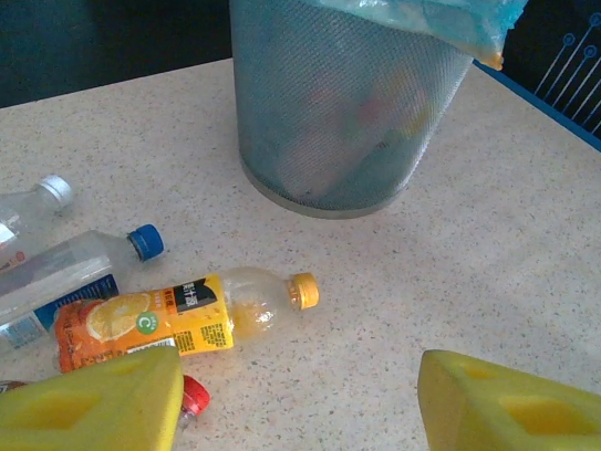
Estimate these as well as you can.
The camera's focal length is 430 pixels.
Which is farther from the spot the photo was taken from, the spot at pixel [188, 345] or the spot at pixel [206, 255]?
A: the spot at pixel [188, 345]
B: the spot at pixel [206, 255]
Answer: B
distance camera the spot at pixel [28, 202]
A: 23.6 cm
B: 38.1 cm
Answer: B
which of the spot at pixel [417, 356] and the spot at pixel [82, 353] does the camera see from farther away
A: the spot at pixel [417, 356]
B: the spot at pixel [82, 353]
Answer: A
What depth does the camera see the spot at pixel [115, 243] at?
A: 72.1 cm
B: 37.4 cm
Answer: B
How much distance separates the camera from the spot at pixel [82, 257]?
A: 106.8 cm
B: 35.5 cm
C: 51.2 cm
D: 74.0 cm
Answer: B
